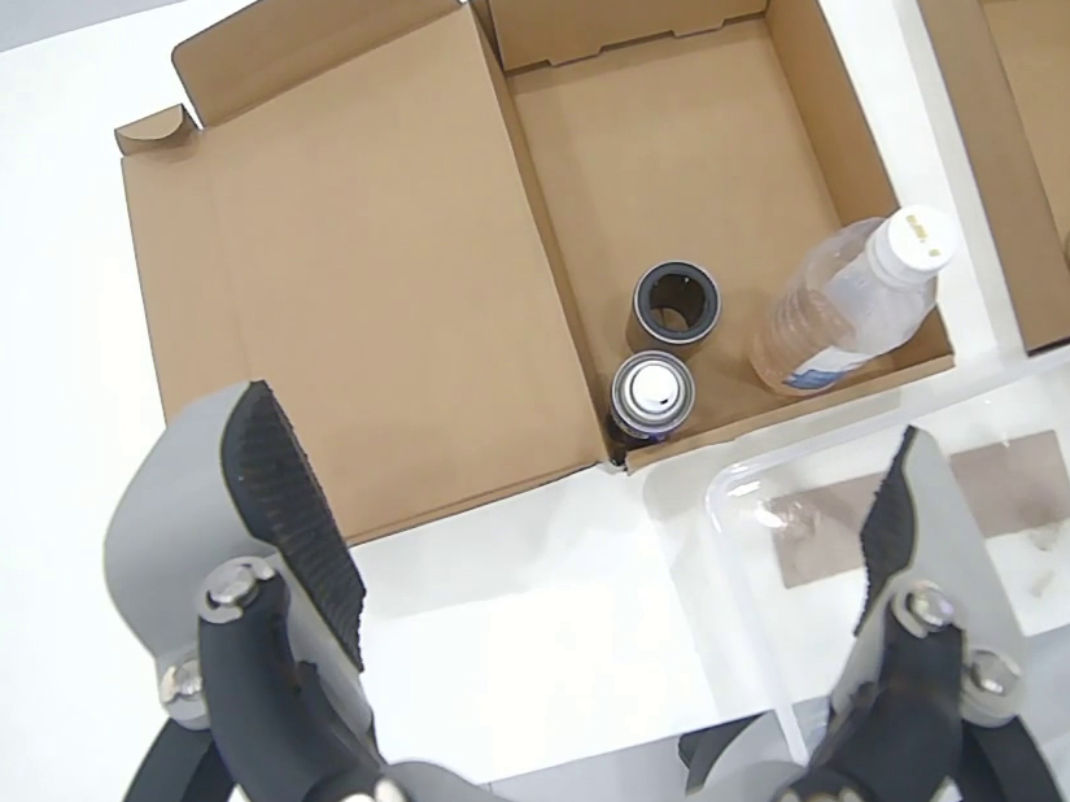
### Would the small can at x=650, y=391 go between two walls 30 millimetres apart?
no

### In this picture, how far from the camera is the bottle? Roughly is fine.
277 millimetres

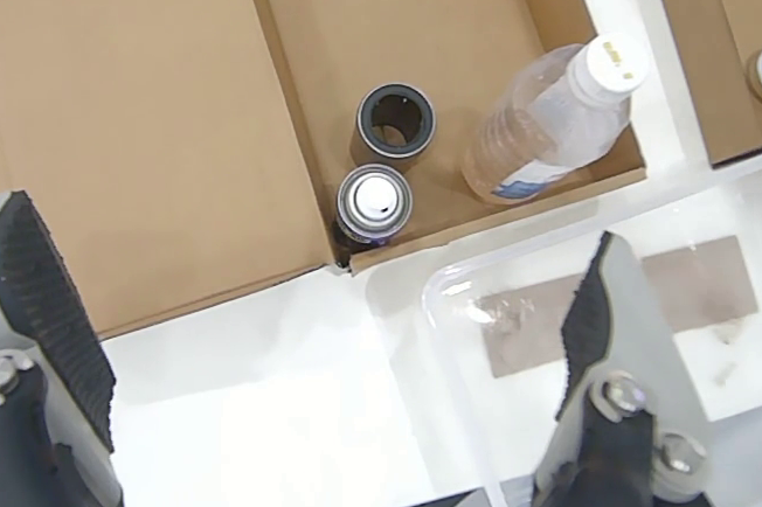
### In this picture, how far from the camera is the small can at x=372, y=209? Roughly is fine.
319 millimetres

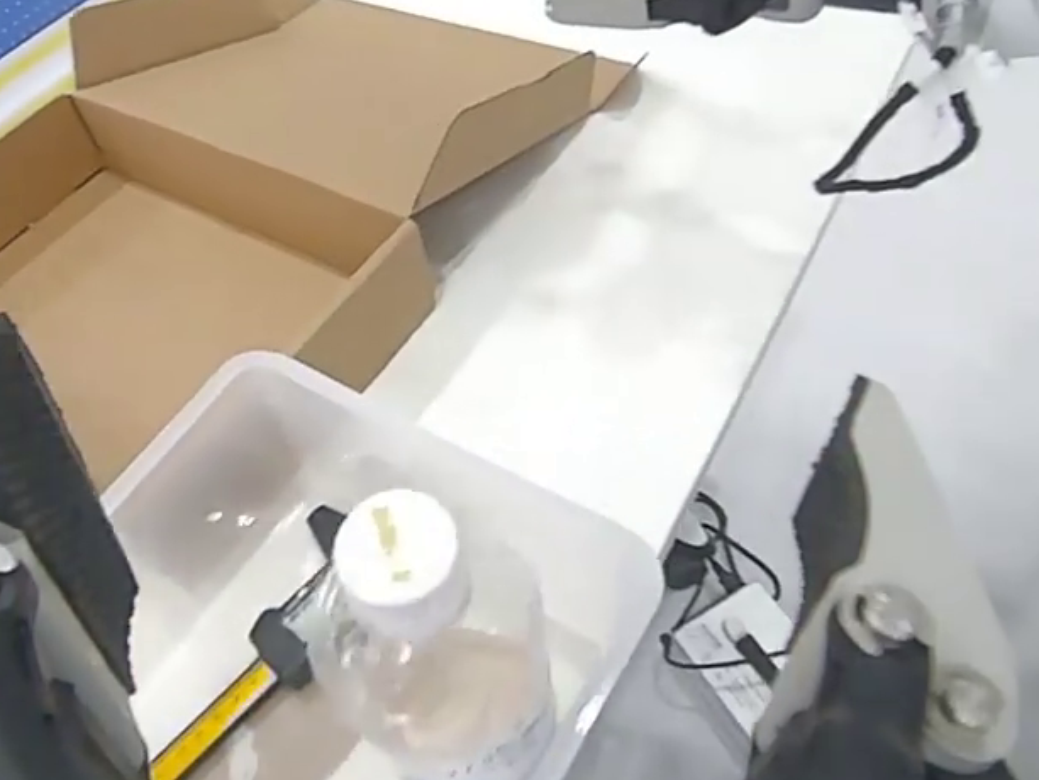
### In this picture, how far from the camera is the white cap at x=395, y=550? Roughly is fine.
186 millimetres

